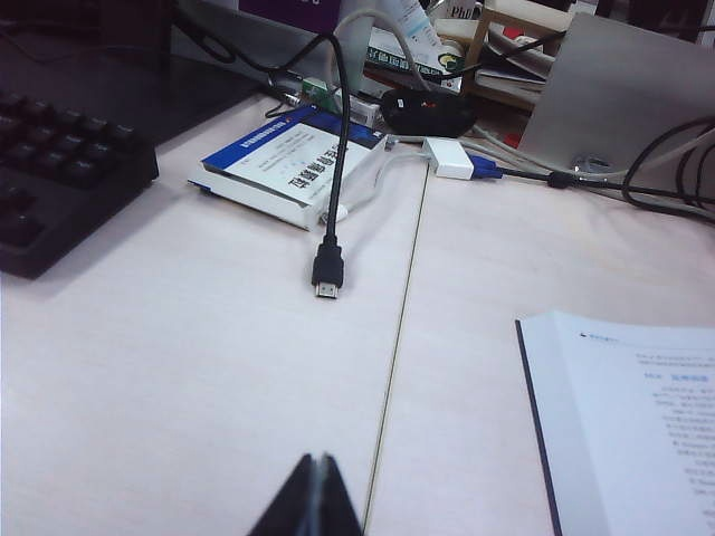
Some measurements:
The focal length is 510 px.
How far in the gripper's pointing direction does the blue-and-white booklet seen at x=293, y=166 lie beyond the fingertips?
about 33.7cm
Determine whether the open book seen at x=637, y=437 is within 50cm of the end-effector fingertips.
yes
Tell me the sideways offset of the blue-and-white booklet seen at x=293, y=166 relative to the end effector.
5.4cm left
